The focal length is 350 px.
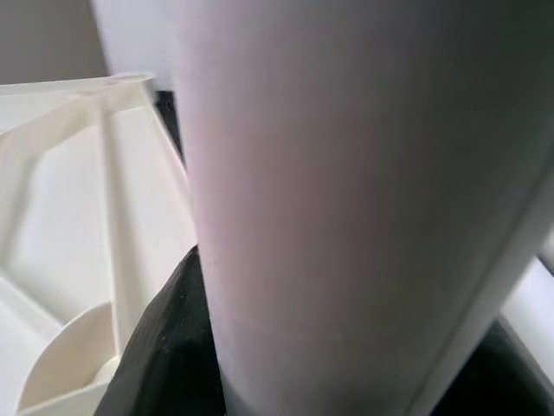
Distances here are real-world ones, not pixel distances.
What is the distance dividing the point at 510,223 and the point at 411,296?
0.061 ft

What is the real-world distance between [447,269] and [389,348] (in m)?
0.018

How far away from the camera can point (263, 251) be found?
0.057 metres

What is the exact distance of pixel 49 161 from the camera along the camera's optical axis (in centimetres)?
29.4

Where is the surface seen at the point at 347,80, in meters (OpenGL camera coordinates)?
(0.009, 0.016, -0.046)

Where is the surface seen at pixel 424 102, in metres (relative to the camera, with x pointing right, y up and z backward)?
(0.019, 0.013, -0.045)

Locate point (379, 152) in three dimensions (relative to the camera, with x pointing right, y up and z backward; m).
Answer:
(0.014, 0.007, -0.048)

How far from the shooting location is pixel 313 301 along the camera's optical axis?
5.8 cm

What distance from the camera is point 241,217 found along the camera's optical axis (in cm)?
5.7

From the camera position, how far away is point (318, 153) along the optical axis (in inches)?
1.94

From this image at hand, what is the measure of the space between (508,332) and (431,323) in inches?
0.65

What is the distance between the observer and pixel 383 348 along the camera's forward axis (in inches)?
2.43

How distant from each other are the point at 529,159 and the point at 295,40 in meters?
0.036

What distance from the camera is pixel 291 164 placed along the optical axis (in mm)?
50

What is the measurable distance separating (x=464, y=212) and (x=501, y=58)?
2.0 centimetres

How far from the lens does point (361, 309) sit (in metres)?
0.058

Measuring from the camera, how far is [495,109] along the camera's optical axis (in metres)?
0.045

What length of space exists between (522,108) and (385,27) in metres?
0.020
